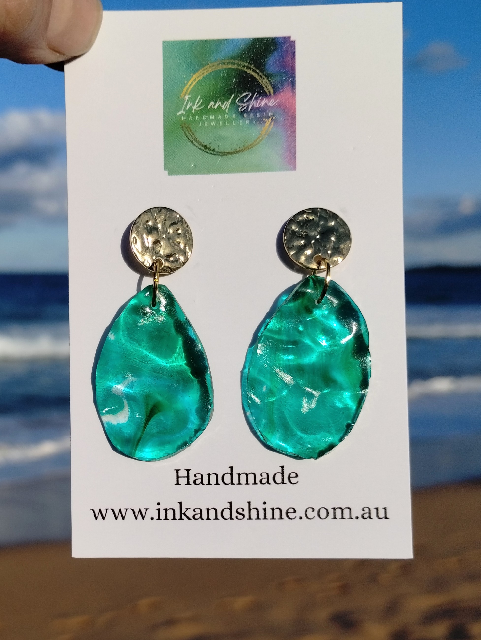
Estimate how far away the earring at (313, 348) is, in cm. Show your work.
Edges: (344, 221), (276, 451)
Physical span ≈ 3.9 cm
Span in pixels = √((344 - 276)² + (451 - 221)²) = 240 px
Focal length ≈ 520 px
Depth = focal length · physical span / span in pixels = 520 · 3.9 / 240 = 8.4 cm
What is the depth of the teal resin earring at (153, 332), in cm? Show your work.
Edges: (136, 219), (168, 457)
Physical span ≈ 4.0 cm
Span in pixels = √((168 - 136)² + (457 - 219)²) = 240 px
Depth = focal length · physical span / span in pixels = 520 · 4.0 / 240 = 8.7 cm
